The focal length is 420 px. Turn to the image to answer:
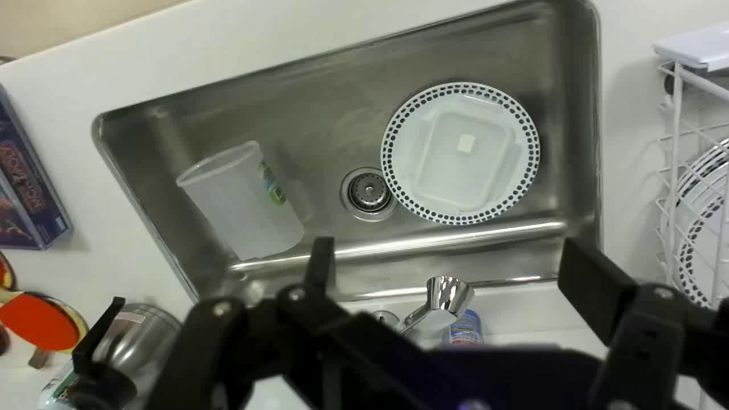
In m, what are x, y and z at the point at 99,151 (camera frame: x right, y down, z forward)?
(-0.423, -0.087, 0.659)

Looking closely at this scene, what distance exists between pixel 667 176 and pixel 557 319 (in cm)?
28.3

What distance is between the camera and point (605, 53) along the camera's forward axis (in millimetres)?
497

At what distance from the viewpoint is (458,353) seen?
98mm

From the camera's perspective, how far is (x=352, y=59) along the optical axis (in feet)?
2.206

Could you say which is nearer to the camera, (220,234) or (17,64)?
(17,64)

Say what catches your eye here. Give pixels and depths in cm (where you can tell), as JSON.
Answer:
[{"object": "sink", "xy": [319, 136], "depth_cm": 76.4}, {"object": "clear pitcher", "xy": [245, 200]}, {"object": "tap", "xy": [447, 295], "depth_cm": 49.7}, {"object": "plate", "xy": [393, 154], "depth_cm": 75.0}]

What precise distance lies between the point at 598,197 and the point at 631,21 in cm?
23.2

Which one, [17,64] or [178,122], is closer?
[17,64]

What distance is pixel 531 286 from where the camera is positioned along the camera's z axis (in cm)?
70.3

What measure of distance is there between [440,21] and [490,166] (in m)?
0.310

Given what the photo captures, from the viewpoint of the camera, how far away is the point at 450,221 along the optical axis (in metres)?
0.787

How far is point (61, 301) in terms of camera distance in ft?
2.895

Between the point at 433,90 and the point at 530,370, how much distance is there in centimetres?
63.2

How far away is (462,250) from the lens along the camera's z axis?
78.2 centimetres

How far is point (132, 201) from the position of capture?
0.716 m

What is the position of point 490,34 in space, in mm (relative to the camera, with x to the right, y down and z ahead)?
(180, -254, 617)

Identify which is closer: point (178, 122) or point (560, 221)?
point (560, 221)
